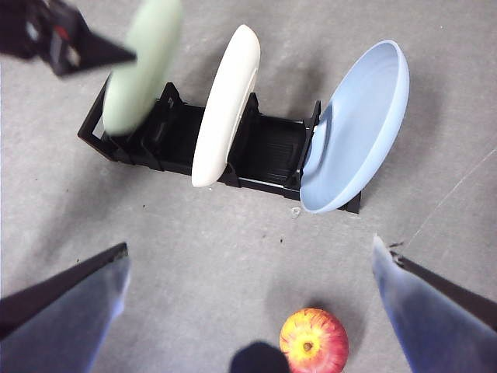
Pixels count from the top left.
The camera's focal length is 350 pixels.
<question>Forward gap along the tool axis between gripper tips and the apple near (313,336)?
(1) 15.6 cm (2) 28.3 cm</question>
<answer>1</answer>
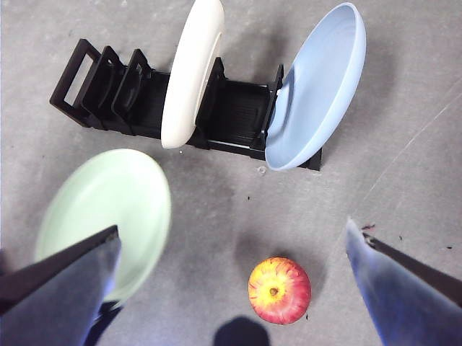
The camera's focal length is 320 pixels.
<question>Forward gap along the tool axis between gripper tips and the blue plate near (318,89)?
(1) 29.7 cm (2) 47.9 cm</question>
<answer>1</answer>
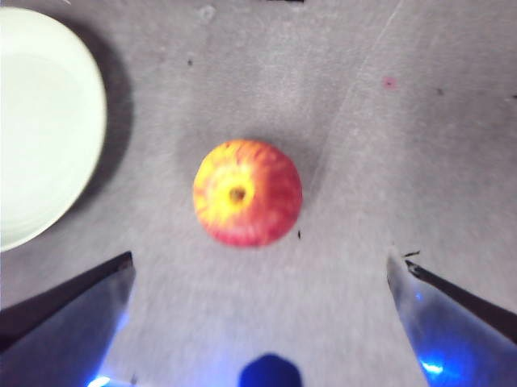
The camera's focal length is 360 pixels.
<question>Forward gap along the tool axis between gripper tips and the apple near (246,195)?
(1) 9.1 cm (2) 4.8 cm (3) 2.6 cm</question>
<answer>1</answer>
